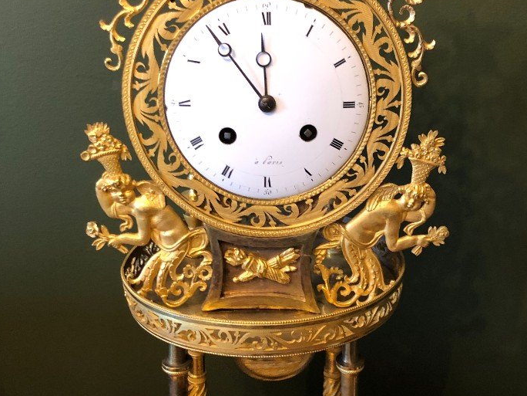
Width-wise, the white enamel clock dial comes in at 93 mm.
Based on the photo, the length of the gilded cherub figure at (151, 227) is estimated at 95 mm.
